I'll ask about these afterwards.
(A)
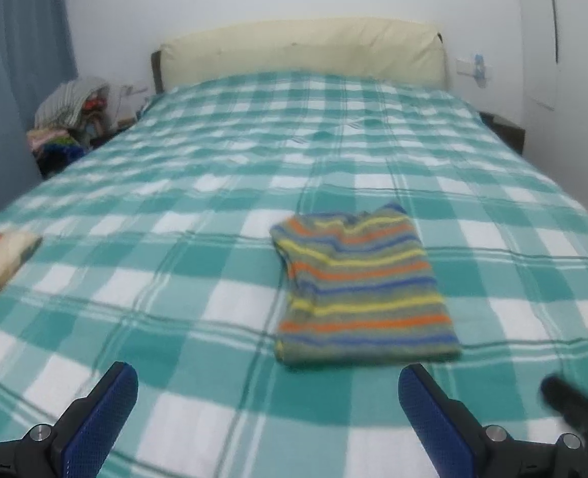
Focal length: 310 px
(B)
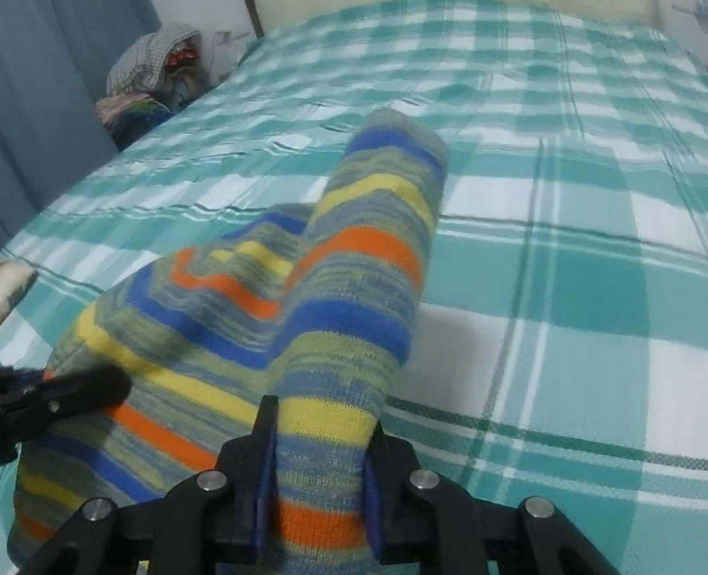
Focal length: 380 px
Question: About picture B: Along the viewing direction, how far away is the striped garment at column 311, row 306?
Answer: 4.3in

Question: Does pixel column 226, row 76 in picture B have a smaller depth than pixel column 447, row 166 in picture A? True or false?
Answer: False

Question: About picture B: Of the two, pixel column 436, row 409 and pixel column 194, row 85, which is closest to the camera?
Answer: Pixel column 436, row 409

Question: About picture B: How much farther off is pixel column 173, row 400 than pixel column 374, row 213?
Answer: 1.1in

